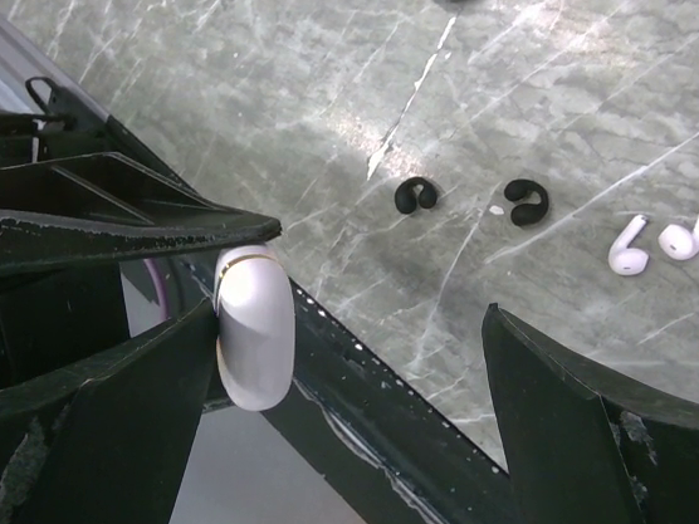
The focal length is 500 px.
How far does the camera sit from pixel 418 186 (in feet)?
1.029

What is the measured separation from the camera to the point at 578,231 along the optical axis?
0.878 feet

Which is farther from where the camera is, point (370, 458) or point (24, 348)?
point (370, 458)

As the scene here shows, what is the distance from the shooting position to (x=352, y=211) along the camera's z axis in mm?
345

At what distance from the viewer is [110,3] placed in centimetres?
45.0

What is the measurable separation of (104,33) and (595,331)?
0.481 m

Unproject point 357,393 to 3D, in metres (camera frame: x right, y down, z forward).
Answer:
(0.006, 0.097, 0.365)

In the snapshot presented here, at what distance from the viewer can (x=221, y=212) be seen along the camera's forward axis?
166mm

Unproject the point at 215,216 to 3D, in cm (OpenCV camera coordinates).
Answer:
(-4.3, -1.5, 16.2)

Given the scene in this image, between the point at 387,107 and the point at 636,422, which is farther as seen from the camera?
the point at 387,107

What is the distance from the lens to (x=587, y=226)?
0.265m

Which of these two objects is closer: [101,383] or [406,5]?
[101,383]

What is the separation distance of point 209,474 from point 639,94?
18.24 inches

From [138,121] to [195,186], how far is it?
0.091 metres

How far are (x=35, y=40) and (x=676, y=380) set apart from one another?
0.641m

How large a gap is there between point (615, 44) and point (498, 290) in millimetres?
146

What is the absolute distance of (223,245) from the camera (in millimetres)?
153

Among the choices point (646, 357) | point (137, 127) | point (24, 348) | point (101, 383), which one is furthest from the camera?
point (137, 127)

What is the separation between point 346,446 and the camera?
14.78 inches

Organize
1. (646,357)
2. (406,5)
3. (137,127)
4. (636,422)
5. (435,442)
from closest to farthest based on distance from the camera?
(636,422)
(646,357)
(406,5)
(435,442)
(137,127)

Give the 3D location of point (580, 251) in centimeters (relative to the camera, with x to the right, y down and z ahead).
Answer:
(12.8, -0.6, 26.9)

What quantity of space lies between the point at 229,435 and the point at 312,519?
0.341 feet

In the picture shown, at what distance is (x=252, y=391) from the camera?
154 millimetres
